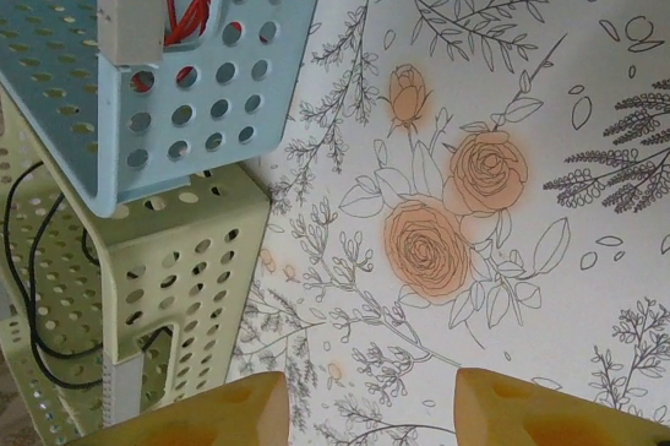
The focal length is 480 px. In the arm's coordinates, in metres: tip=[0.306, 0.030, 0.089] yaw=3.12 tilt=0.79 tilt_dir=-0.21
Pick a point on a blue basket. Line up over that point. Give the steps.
Blue basket: pixel (124, 145)
Going straight down, the gripper lands at: (548, 270)
Offset right in the image ~ -0.108 m
Offset up in the image ~ 0.038 m
Image right, in the arm's axes = (cos(yaw), sin(yaw)) = (cos(3.12), sin(3.12)) = (-1.000, 0.022)
Image up, in the arm's axes = (-sin(yaw), cos(yaw)) = (-0.022, -1.000)
Move = offset right * image right + offset up * image up = -0.108 * (-1.000, 0.022) + 0.038 * (-0.022, -1.000) = (0.107, -0.040) m
New position = tip + move = (0.306, 0.030) + (0.107, -0.040) = (0.413, -0.010) m
Length of the move = sqrt(0.107**2 + (-0.040)**2) = 0.114 m
Lined up before moving (within 0.02 m)? 0.114 >= 0.02, so no
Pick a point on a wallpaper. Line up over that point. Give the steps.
Wallpaper: pixel (507, 175)
Going straight down, the gripper lands at: (548, 270)
Offset right in the image ~ -0.016 m
Offset up in the image ~ 0.028 m
Image right, in the arm's axes = (cos(yaw), sin(yaw)) = (cos(3.12), sin(3.12)) = (-1.000, 0.022)
Image up, in the arm's axes = (-sin(yaw), cos(yaw)) = (-0.022, -1.000)
Move = offset right * image right + offset up * image up = -0.016 * (-1.000, 0.022) + 0.028 * (-0.022, -1.000) = (0.015, -0.028) m
New position = tip + move = (0.306, 0.030) + (0.015, -0.028) = (0.321, 0.002) m
Length of the move = sqrt(0.015**2 + (-0.028)**2) = 0.032 m
Lined up before moving (within 0.02 m)? 0.032 >= 0.02, so no
